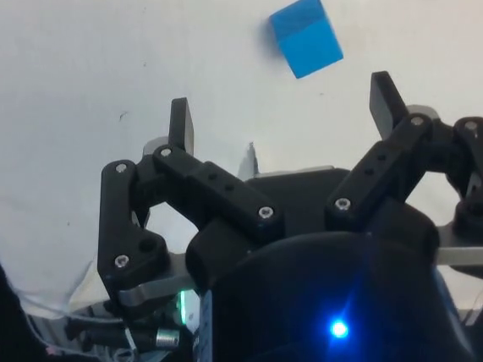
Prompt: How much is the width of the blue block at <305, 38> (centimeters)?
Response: 4.8

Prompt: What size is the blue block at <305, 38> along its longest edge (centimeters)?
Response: 6.8

